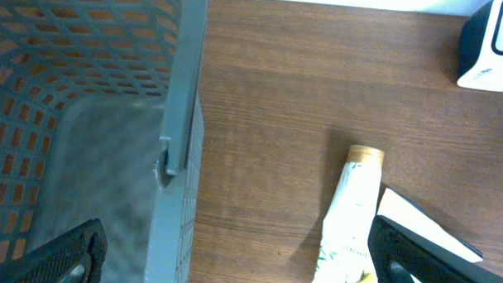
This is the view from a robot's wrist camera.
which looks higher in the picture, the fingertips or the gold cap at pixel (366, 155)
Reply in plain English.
The gold cap at pixel (366, 155) is higher in the picture.

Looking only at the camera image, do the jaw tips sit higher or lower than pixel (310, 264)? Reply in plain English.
The jaw tips are higher in the camera image.

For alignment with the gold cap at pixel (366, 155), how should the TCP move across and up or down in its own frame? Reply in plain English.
In the gripper frame, pointing the fingers straight at the gold cap at pixel (366, 155) calls for a shift of 0.183 m right and 0.120 m down.

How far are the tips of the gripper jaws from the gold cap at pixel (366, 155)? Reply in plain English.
The gap from the gripper tips to the gold cap at pixel (366, 155) is around 0.344 m.

